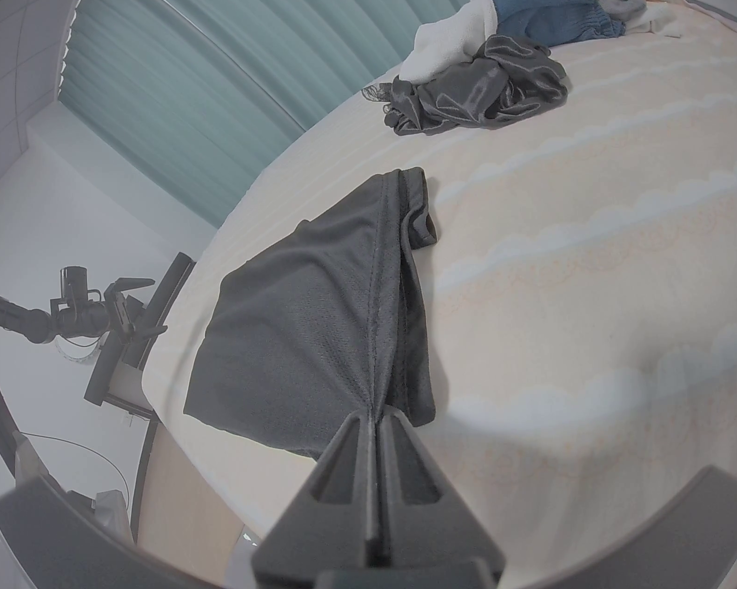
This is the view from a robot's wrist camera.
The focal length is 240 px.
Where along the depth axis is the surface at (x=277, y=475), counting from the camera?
Estimated at 0.129 m.
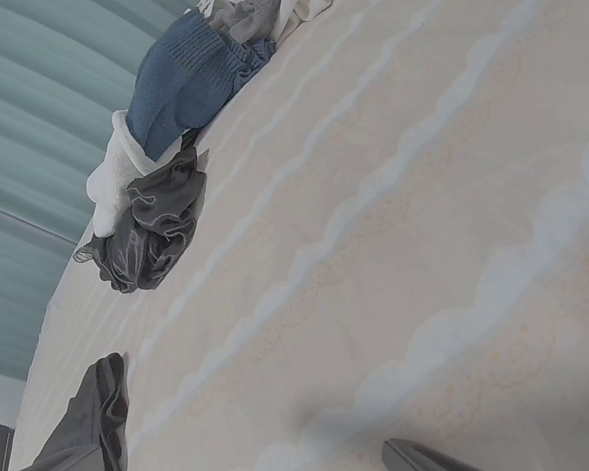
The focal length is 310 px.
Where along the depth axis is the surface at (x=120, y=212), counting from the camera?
Estimated at 0.362 m.
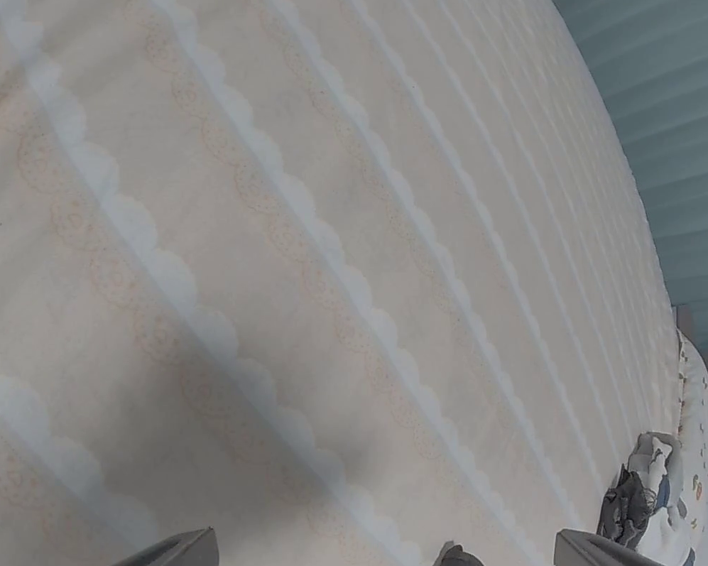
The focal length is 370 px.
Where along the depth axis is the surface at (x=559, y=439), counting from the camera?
Estimated at 0.318 m.
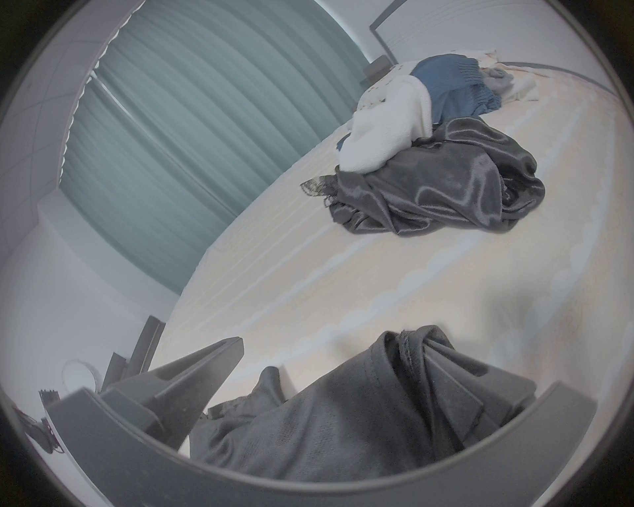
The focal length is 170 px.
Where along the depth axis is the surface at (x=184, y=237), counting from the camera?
Estimated at 1.535 m.
